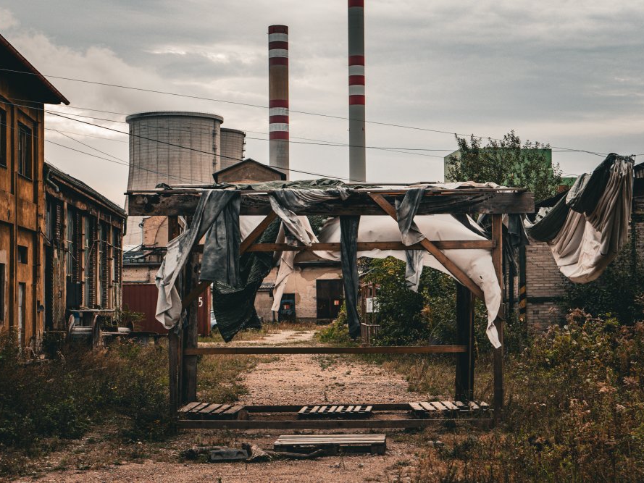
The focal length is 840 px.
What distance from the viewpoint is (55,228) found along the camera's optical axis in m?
19.3

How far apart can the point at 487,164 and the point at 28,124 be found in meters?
26.3

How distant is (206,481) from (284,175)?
3747 cm

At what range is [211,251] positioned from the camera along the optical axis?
34.2 ft

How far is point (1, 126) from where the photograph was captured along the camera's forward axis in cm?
1574

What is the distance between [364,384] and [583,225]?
559cm

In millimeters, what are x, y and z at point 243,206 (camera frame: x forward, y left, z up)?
(10769, 1007, 448)

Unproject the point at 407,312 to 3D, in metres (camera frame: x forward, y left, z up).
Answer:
(21.70, -2.22, -1.85)

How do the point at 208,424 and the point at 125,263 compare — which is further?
the point at 125,263

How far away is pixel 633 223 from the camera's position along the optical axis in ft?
58.8

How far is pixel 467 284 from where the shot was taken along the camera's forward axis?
10637 millimetres

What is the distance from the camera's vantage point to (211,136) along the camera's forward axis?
2181 inches

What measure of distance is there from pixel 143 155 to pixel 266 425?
153 ft

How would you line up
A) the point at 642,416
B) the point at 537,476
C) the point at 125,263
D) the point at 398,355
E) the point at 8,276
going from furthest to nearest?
the point at 125,263 → the point at 398,355 → the point at 8,276 → the point at 642,416 → the point at 537,476

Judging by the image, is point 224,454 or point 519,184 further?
point 519,184

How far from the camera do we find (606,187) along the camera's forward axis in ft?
34.0

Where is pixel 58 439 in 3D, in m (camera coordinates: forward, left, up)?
(9.75, 3.07, -2.30)

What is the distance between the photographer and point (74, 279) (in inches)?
845

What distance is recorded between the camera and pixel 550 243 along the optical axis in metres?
12.6

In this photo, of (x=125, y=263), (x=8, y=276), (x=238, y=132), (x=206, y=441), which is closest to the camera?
(x=206, y=441)

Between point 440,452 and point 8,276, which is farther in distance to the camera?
point 8,276

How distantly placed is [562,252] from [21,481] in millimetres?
7870

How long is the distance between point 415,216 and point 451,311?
717 cm
